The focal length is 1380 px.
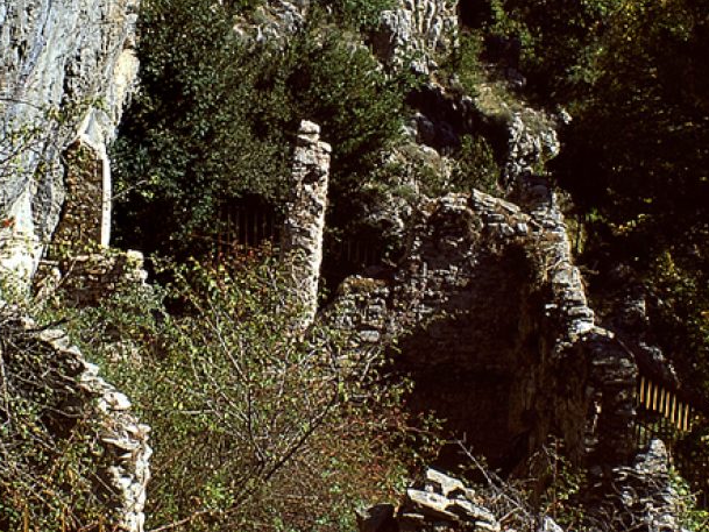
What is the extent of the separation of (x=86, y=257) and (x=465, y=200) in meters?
5.20

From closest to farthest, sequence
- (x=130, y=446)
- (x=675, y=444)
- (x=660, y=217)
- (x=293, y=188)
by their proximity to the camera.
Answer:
(x=130, y=446) < (x=675, y=444) < (x=293, y=188) < (x=660, y=217)

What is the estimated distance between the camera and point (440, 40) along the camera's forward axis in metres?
28.1

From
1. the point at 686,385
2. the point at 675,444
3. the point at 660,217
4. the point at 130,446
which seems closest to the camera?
the point at 130,446

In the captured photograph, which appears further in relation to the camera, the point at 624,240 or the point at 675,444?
the point at 624,240

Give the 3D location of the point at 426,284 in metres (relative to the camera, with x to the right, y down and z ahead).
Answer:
(0.89, 0.22, 17.51)

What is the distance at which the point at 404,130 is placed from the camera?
23.7 metres

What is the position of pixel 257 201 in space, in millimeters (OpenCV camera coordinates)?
(-1421, -944, 20026)

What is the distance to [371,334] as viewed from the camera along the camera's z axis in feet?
56.7

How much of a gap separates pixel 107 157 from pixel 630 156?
1086cm

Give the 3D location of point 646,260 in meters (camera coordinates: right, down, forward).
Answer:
(4.55, -0.12, 22.06)

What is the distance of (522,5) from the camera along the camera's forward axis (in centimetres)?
3225

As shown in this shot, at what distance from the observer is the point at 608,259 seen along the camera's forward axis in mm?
23953

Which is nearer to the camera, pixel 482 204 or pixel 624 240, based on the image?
pixel 482 204

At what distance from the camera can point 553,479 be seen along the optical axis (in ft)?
39.4

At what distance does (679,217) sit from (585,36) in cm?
999

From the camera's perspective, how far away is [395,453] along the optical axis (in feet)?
49.5

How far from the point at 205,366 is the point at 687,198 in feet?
40.1

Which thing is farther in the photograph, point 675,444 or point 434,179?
point 434,179

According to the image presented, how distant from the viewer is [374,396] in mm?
14046

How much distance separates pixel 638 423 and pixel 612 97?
1397 centimetres

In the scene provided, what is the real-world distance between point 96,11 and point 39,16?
1886 millimetres

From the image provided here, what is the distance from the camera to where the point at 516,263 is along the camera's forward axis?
17.2 metres
